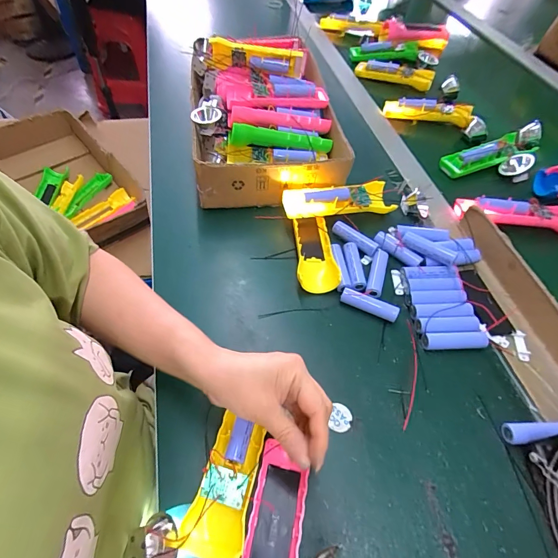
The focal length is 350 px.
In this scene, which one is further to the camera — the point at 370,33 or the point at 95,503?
the point at 370,33

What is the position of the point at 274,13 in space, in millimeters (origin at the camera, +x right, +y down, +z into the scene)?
(-19, -765, 1034)

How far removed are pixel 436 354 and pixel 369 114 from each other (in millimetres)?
525

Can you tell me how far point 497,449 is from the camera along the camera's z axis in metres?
0.342

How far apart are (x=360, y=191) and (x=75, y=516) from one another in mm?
468

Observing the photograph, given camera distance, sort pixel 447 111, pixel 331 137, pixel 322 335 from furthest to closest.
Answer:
pixel 447 111 → pixel 331 137 → pixel 322 335

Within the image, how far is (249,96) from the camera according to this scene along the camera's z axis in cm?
52.6

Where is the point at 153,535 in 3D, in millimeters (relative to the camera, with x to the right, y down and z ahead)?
(-100, 204, 260)

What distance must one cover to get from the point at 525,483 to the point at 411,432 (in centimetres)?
10.2

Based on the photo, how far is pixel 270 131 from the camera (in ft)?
1.692

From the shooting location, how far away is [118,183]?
781 mm

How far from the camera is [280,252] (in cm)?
47.2

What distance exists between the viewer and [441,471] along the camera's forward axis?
0.326 meters

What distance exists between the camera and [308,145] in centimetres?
54.0

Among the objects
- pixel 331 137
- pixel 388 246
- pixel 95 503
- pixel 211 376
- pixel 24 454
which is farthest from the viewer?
pixel 331 137

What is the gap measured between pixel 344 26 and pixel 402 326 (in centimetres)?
84.7

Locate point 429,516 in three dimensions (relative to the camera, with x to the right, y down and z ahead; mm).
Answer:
(128, 205, 304)

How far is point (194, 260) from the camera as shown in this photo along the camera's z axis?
1.500ft

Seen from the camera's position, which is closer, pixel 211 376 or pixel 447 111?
pixel 211 376

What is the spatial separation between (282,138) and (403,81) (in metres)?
0.393

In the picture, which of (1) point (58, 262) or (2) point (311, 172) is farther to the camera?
(2) point (311, 172)

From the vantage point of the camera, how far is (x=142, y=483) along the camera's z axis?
11.95 inches

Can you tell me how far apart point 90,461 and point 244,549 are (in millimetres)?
143
